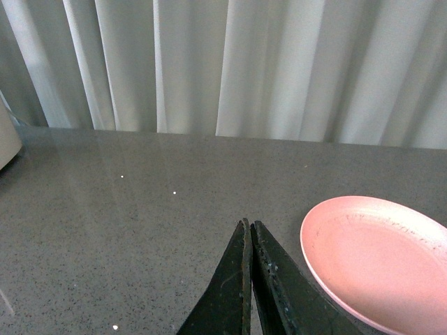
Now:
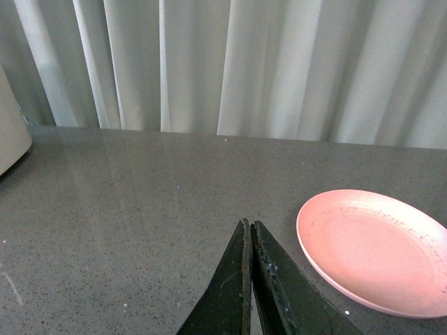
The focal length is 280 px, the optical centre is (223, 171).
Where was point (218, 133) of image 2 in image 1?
[217, 134]
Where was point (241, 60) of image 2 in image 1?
[240, 58]
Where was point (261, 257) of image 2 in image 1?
on the gripper
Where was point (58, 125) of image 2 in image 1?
[50, 126]
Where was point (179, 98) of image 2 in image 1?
[175, 97]
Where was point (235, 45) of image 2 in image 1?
[233, 41]
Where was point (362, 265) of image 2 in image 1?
[371, 280]
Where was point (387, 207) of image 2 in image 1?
[397, 215]
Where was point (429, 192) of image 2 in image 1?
[440, 198]
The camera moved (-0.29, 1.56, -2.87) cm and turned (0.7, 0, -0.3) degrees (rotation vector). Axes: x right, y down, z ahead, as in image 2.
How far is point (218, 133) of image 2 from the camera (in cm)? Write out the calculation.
In image 1: (217, 134)
Lens distortion: small
With the camera's turn undone = (217, 134) rotated by (-0.7, 0, 0.3) degrees = (217, 137)
Shift in y = 137 − 133 = 4 px, too small to triangulate
Depth by eye ≈ 74.7 cm
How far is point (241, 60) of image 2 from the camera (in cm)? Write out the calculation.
In image 1: (240, 58)
Lens distortion: small
With the camera's turn undone = (240, 58) rotated by (-0.7, 0, 0.3) degrees = (240, 62)
Shift in y = 62 − 60 = 2 px, too small to triangulate
Depth by eye ≈ 61.9 cm
